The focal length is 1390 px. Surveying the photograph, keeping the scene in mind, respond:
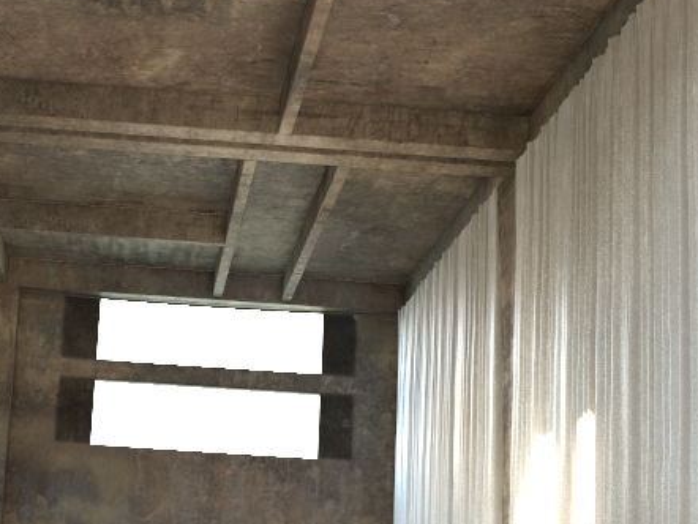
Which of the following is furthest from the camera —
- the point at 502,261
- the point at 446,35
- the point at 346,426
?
the point at 346,426

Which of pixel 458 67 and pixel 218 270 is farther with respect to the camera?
pixel 218 270

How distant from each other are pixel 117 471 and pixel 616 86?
1496 centimetres

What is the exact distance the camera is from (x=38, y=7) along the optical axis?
17617 mm

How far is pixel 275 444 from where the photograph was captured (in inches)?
2227

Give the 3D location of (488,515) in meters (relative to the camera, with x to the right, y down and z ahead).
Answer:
(2.02, 3.67, 20.18)

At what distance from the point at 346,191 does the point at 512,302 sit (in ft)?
14.5

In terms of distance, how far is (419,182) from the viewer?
2347 centimetres

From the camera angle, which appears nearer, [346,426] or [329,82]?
[329,82]

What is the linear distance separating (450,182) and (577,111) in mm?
5712

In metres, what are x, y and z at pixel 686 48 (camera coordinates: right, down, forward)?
(3.28, -2.07, 14.47)

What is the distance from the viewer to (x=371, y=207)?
24746mm

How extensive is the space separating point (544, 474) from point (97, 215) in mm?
10615

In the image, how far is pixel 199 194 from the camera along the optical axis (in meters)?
24.3

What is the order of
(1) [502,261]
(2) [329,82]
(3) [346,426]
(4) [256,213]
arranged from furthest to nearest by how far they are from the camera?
1. (3) [346,426]
2. (4) [256,213]
3. (1) [502,261]
4. (2) [329,82]

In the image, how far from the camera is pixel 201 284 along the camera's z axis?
28740 mm

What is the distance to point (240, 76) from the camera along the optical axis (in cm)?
1954

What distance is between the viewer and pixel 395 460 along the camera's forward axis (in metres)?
28.0

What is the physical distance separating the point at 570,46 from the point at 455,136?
2.50 m

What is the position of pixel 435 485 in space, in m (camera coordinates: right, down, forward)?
(1.49, 3.87, 24.07)

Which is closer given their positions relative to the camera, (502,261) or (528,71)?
(528,71)

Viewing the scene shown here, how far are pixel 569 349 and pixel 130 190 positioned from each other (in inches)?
386

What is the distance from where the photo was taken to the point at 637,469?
47.8ft
